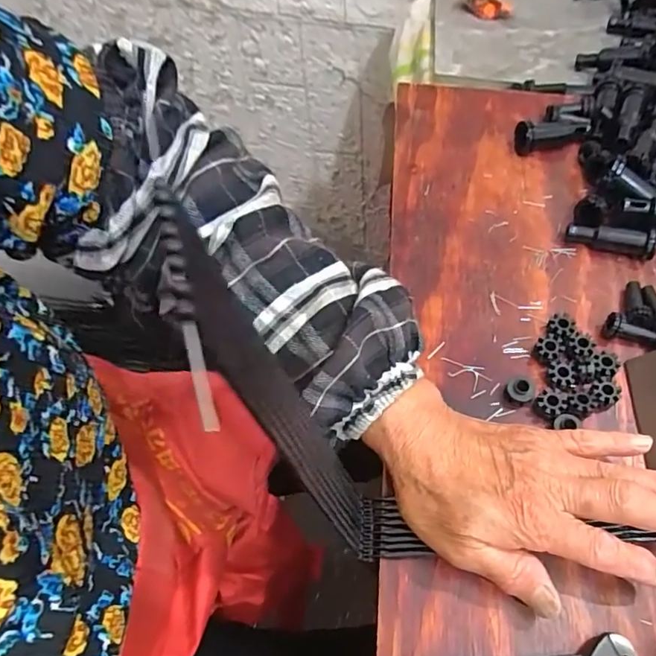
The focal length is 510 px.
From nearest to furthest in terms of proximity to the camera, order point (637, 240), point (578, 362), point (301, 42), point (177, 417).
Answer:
point (578, 362) → point (637, 240) → point (177, 417) → point (301, 42)

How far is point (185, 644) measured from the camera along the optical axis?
1.294ft

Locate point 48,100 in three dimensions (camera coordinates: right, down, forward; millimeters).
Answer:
(-103, -82, 239)

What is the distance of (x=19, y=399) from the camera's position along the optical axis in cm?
22.3

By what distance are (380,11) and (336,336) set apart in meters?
0.579

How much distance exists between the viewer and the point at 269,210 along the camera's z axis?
28.0 cm

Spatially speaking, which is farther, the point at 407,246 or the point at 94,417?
the point at 407,246

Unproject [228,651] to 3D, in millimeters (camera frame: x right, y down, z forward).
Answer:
(-82, 271, 399)

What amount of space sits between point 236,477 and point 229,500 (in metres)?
0.024

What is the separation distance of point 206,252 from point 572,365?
229mm

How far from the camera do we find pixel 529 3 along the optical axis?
1.999ft

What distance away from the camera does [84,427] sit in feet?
0.853

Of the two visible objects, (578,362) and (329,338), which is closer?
(329,338)

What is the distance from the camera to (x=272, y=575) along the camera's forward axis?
539 mm

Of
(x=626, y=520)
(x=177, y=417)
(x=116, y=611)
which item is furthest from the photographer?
(x=177, y=417)

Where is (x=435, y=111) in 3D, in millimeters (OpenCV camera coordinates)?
(102, -184, 485)

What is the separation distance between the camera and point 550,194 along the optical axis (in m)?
0.424

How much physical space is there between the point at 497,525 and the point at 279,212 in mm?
195

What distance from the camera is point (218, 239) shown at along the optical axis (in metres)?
0.272

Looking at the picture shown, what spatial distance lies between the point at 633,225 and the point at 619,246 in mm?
19

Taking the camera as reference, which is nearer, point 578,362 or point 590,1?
point 578,362

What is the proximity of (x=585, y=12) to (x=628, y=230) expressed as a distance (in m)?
0.357

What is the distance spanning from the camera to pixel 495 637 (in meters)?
0.237
